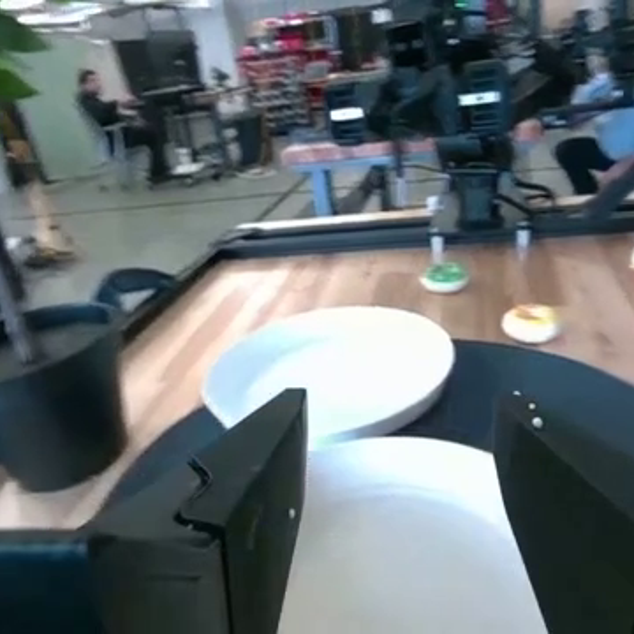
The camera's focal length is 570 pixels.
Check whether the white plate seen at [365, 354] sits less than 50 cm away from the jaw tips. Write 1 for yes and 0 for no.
1
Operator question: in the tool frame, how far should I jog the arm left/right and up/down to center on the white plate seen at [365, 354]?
left 0.7 cm, down 14.0 cm
